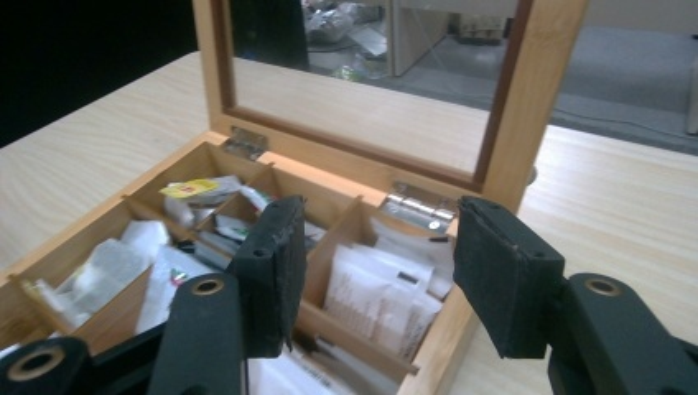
### pixel column 257, row 269 vs pixel column 631, row 46, which is further away
Tell me briefly.
Farther: pixel column 631, row 46

### pixel column 73, row 148 further than 27 cm from cam
yes

### What's the z-distance of pixel column 366, row 219 from the camera? Tell me briefly.
Roughly 20.9 cm.

### What's the camera depth reading for pixel column 209, row 99? Tell me briefly.
Roughly 26.5 cm from the viewpoint.

### Distance between pixel column 257, row 269 and pixel column 366, row 219 please
Tell me briefly.
Close to 14.1 cm.

### Work out how far pixel column 514, row 227 is from the camera's viewpoint. Answer in a sentence.
Its depth is about 8.1 cm.

### Please report the distance between the lens and pixel column 260, row 318. Tell me briefly.
Roughly 7.3 cm.

